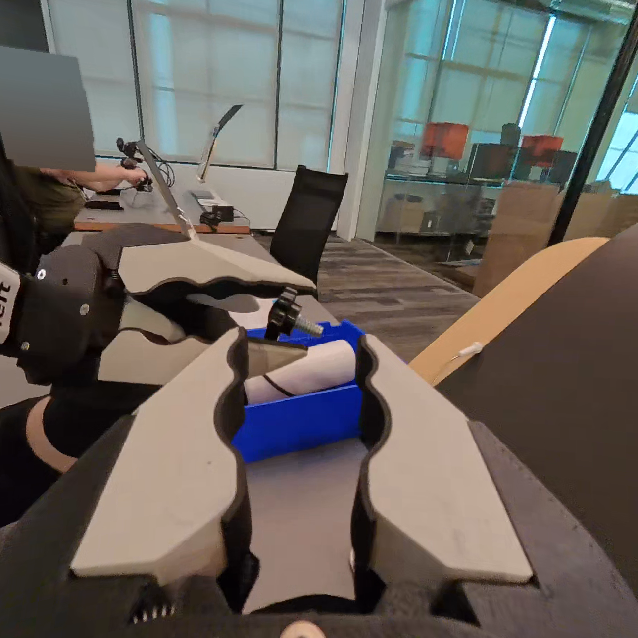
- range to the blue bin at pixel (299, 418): 49.7 cm
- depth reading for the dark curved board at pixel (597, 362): 29.3 cm
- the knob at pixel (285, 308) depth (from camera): 16.4 cm
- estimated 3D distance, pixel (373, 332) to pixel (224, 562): 272.0 cm
